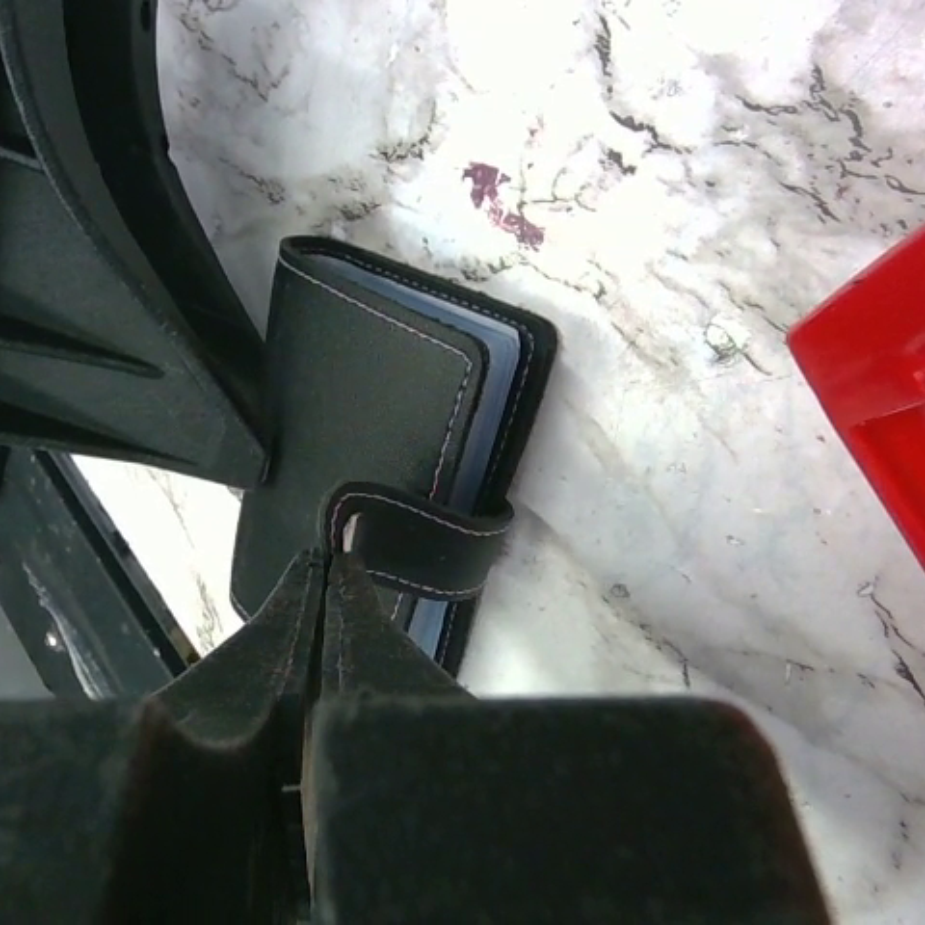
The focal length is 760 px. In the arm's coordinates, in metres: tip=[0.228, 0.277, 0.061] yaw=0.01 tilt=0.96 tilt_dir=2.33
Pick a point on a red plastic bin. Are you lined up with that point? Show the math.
Red plastic bin: at (873, 347)
Spot straight below the gripper: (380, 550)
Gap right in the image ≈ 0.085 m
Gap up in the image ≈ 0.045 m
Image right, in the arm's axes = (cos(yaw), sin(yaw)) = (cos(0.01), sin(0.01)) = (1.000, 0.010)
Image up, in the arm's axes = (-sin(yaw), cos(yaw)) = (-0.010, 1.000)
Move = gap right · image right + gap up · image up = 0.085 · (1.000, 0.010) + 0.045 · (-0.010, 1.000) = (0.085, 0.046) m
New position = tip + move = (0.228, 0.277) + (0.085, 0.046) = (0.313, 0.323) m
Distance to move = √(0.085² + 0.046²) = 0.097 m
Lined up (within 0.02 m)? 0.097 ≥ 0.02, so no
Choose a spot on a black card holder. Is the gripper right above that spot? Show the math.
Black card holder: at (372, 386)
Spot straight below the gripper: (380, 550)
Gap right in the image ≈ -0.010 m
Gap up in the image ≈ 0.032 m
Image right, in the arm's axes = (cos(yaw), sin(yaw)) = (cos(0.01), sin(0.01)) = (1.000, 0.010)
Image up, in the arm's axes = (-sin(yaw), cos(yaw)) = (-0.010, 1.000)
Move = gap right · image right + gap up · image up = -0.010 · (1.000, 0.010) + 0.032 · (-0.010, 1.000) = (-0.010, 0.032) m
New position = tip + move = (0.228, 0.277) + (-0.010, 0.032) = (0.218, 0.309) m
Distance to move = √((-0.010)² + 0.032²) = 0.034 m
Lined up (within 0.02 m)? 0.034 ≥ 0.02, so no
